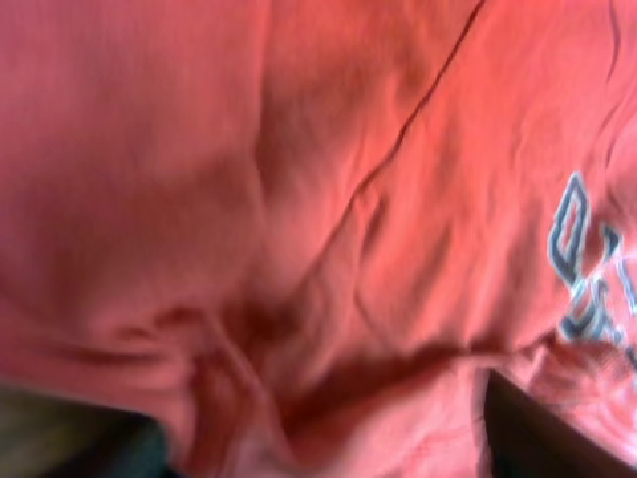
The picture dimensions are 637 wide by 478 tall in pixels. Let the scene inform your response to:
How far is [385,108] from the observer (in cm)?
12.0

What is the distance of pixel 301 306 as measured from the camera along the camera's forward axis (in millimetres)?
112

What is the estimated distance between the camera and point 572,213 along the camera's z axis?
17.5 cm

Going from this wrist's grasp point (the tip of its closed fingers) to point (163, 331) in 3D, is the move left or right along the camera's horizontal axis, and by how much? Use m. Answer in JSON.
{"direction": "left", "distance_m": 0.038}

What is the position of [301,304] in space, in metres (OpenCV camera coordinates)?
(-0.004, 0.017, 0.112)

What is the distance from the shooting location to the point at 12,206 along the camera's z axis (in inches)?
3.14

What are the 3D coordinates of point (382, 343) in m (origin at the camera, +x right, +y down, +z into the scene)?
(0.019, 0.031, 0.127)

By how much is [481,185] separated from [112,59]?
0.113 m

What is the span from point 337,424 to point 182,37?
103mm

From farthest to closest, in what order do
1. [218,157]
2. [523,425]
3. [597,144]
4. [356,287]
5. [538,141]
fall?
1. [597,144]
2. [538,141]
3. [356,287]
4. [218,157]
5. [523,425]

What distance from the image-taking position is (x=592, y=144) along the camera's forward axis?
0.185 m

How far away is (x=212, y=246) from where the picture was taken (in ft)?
0.324

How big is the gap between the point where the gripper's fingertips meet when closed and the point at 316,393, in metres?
0.023

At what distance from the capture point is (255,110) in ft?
0.333

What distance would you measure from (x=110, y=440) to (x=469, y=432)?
0.121 meters

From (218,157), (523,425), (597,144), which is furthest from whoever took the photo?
(597,144)

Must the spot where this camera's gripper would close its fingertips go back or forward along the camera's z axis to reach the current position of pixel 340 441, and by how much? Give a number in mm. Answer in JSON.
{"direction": "forward", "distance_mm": 22}

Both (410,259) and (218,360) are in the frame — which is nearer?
(218,360)

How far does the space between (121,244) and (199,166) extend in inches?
0.91

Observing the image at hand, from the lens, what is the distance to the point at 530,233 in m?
0.163

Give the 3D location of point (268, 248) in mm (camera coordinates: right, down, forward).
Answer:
(-12, 2, 106)

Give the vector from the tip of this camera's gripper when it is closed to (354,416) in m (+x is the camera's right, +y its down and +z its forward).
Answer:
(0.006, 0.016, 0.025)

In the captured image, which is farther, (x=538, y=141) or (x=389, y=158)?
(x=538, y=141)

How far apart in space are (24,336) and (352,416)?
3.17 inches

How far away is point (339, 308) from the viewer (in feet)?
0.389

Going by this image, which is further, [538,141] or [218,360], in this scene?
[538,141]

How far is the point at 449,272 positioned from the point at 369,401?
4.9 cm
